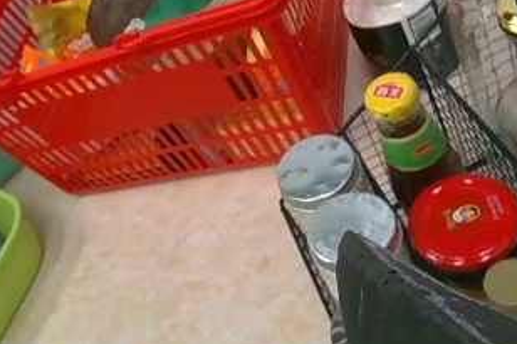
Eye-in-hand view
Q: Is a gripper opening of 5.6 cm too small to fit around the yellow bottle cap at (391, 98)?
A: No
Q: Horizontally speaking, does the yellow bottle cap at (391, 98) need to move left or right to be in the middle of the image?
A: Left
